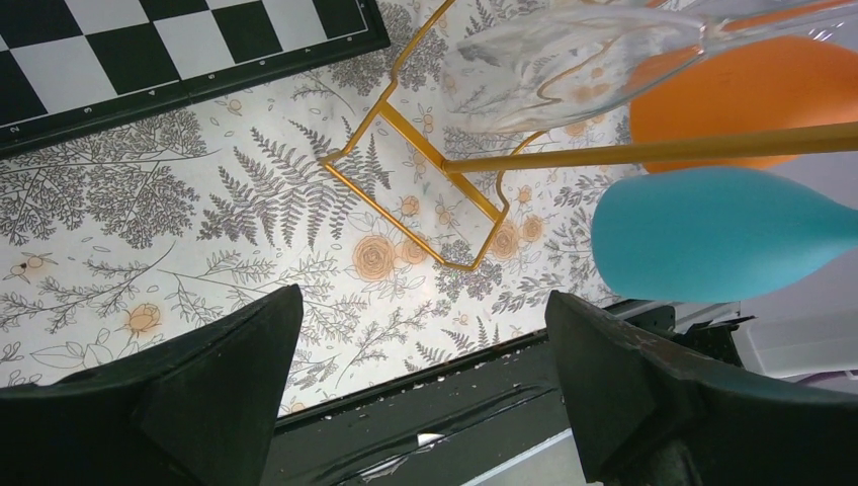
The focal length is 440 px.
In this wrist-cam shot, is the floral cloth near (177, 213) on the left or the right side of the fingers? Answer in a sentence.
With the gripper as reference, the floral cloth near (177, 213) sits to the left.

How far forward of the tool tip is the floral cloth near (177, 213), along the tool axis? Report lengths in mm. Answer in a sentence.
Depth-wise, along the approach, the floral cloth near (177, 213) lies in front of the fingers by 128 mm.

